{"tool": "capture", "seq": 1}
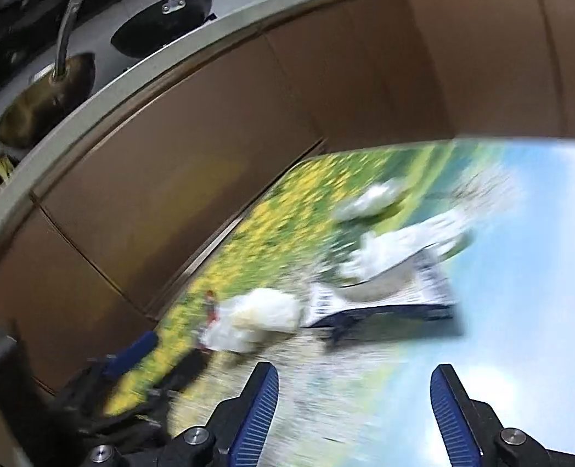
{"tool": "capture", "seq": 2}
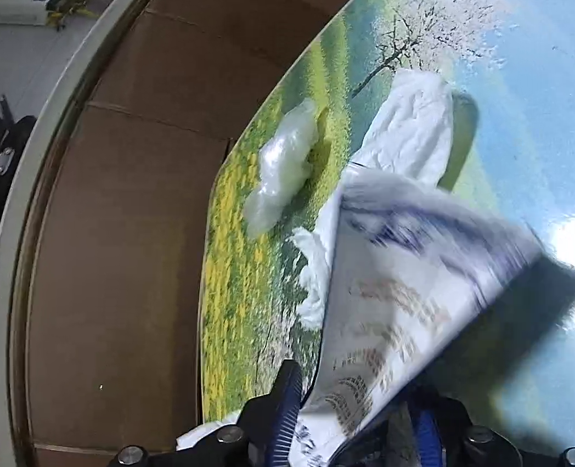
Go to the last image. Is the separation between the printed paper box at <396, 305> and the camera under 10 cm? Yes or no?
Yes.
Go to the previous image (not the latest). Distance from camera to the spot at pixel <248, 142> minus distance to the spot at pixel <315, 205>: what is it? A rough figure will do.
Roughly 19 cm.
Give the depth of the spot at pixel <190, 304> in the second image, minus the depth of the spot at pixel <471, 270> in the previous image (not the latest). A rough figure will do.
25 cm.
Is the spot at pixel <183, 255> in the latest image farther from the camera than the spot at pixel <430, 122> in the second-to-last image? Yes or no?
No.
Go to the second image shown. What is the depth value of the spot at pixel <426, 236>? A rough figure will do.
Roughly 8 cm.
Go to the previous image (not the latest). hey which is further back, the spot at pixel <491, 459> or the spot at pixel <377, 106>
The spot at pixel <377, 106>.
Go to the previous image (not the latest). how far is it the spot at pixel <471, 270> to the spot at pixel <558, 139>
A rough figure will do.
Roughly 98 cm.
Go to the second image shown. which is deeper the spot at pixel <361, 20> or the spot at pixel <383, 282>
The spot at pixel <361, 20>.
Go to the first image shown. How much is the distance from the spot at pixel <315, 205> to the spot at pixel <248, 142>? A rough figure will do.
Roughly 28 cm.
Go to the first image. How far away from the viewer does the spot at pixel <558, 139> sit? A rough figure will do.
Roughly 83 cm.
